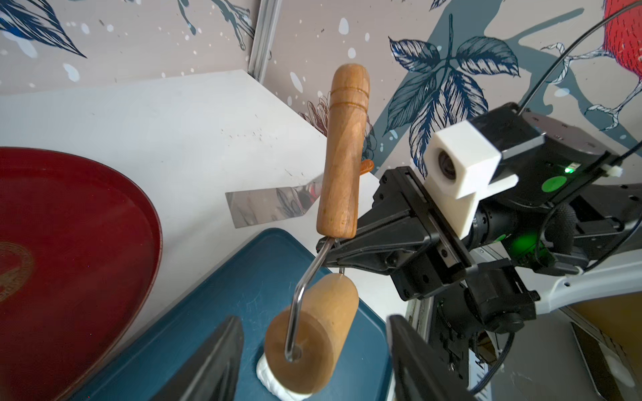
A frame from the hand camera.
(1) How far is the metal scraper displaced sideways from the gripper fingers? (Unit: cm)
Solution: 8.5 cm to the left
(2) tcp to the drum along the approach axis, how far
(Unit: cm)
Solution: 0.9 cm
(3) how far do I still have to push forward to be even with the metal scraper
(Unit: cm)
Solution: 30.8 cm
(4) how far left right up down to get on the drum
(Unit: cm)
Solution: 0.2 cm to the left, 2.3 cm down
